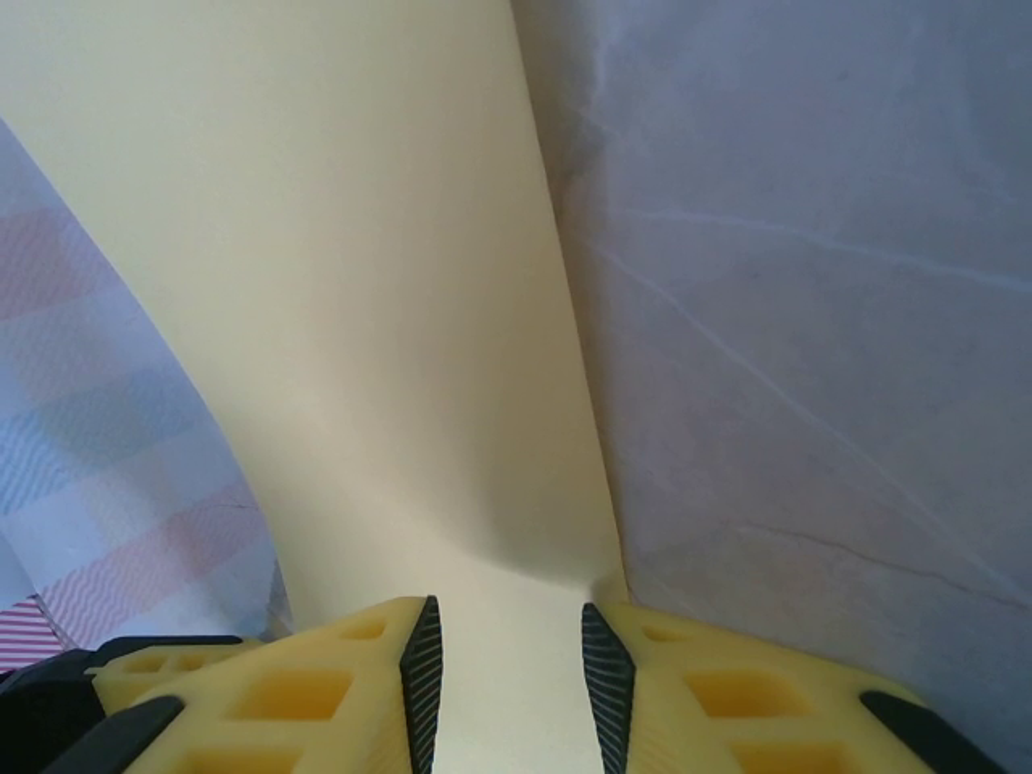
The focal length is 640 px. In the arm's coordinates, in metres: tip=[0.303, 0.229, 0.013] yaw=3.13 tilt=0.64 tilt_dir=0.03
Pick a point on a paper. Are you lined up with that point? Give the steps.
Paper: at (310, 178)
Spot straight below the gripper: (542, 601)
Offset right in the image ≈ -0.040 m
Offset up in the image ≈ 0.060 m
Image right, in the arm's axes = (cos(yaw), sin(yaw)) = (cos(3.13), sin(3.13)) = (-1.000, 0.012)
Image up, in the arm's axes = (-sin(yaw), cos(yaw)) = (-0.012, -1.000)
Move = offset right · image right + offset up · image up = -0.040 · (-1.000, 0.012) + 0.060 · (-0.012, -1.000) = (0.039, -0.060) m
New position = tip + move = (0.303, 0.229) + (0.039, -0.060) = (0.342, 0.169) m
Distance to move = √(0.039² + (-0.060)²) = 0.072 m
Lined up (within 0.02 m)? 0.072 ≥ 0.02, so no
